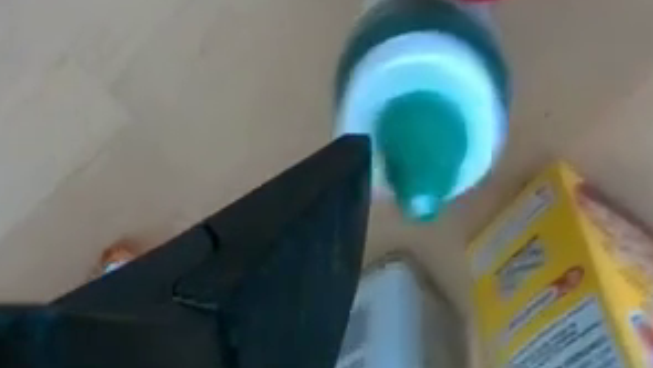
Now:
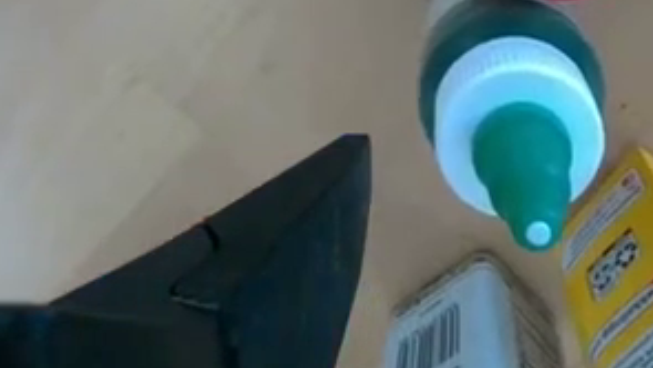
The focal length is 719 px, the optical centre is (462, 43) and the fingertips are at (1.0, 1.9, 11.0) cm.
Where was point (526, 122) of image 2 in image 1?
[428, 110]
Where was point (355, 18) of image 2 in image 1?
[287, 11]
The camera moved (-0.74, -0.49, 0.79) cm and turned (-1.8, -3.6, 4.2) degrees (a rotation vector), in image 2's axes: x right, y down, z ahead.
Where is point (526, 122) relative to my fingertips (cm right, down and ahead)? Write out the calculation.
Match in image 1: (428, 110)
Lens distortion: small
With the camera's turn undone = (428, 110) rotated by (1.8, 3.6, -4.2) degrees = (477, 88)
Disparity in x = 477 - 526 = -49 px
Pixels from centre = 477 - 462 = 15 px
Depth = (focal length × move right - pixels from centre × move ahead) / disparity = (719 × (-0.74) - 15 × 0.79) / (-49) = (-532.06 - 11.85) / (-49) = -543.91 / (-49) = 11.1 cm
Right of the camera = (x - centre x) × depth / focal length = (526 - 462) × 11.1 / 719 = 1.0 cm
Down from the camera = (y - centre y) × depth / focal length = (122 - 43) × 11.1 / 719 = 1.2 cm
Offset = (right, down, depth) - fingertips = (1.0, 1.2, 11.1) - (1.0, 1.9, 11.0) = (0.0, -0.7, 0.1) cm
Between the fingers? yes
